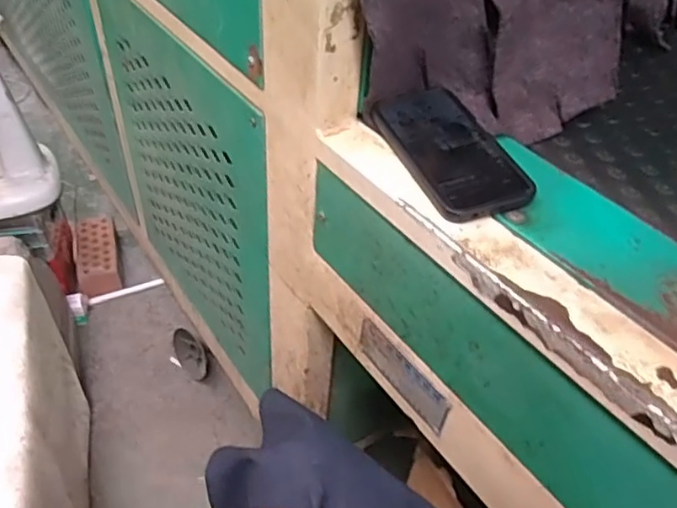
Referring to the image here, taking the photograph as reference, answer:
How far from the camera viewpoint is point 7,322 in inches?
41.50

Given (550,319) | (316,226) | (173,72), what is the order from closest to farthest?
(550,319)
(316,226)
(173,72)

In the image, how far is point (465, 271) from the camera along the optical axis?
469mm

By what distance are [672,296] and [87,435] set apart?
3.828 feet

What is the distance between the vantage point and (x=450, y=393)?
55.9cm

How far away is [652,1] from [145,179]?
903mm

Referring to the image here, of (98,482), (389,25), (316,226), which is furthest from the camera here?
(98,482)

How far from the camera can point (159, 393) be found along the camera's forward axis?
1357mm

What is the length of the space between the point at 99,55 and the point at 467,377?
3.273 feet

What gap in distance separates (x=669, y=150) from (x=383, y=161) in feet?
0.924

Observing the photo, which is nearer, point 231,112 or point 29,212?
point 231,112

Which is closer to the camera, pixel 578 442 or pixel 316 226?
pixel 578 442

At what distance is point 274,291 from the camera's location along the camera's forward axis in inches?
32.34

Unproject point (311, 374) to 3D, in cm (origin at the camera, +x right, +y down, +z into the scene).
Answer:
(-4.3, 17.5, 85.3)

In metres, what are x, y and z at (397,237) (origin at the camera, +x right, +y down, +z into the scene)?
(0.049, -0.015, 0.529)

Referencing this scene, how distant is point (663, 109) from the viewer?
0.655 meters

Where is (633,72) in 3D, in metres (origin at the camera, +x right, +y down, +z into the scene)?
(0.325, -0.202, 0.706)

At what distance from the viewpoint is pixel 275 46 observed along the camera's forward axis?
565 mm

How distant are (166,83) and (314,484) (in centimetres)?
63.7

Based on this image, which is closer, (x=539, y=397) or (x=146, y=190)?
(x=539, y=397)

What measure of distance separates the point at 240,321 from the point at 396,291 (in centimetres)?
51.4

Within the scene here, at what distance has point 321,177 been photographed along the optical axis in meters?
0.597

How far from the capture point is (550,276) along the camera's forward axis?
451 millimetres
